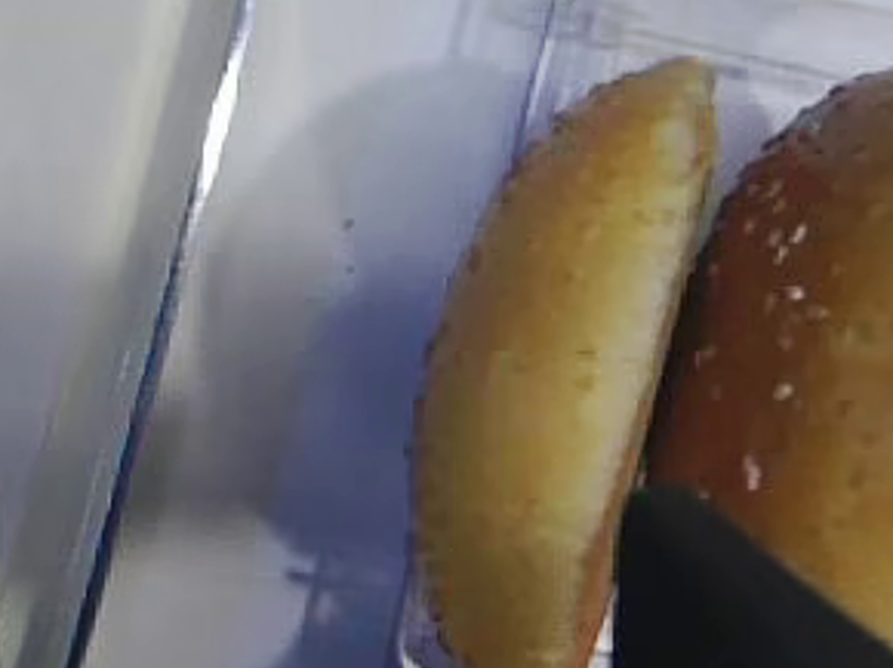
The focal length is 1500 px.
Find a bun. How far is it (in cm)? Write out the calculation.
Location: (561, 303)
Endpoints: (436, 343), (651, 396)
Size in the image = √((651 - 436)² + (396 - 343)²) = 221 px
Actual size ≈ 2.8 cm
Distance = focal length × actual size / size in the image = 1500 × 2.8 / 221 = 19.0 cm
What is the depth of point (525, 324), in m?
0.183
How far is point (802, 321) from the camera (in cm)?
18.6
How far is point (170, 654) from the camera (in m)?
0.281
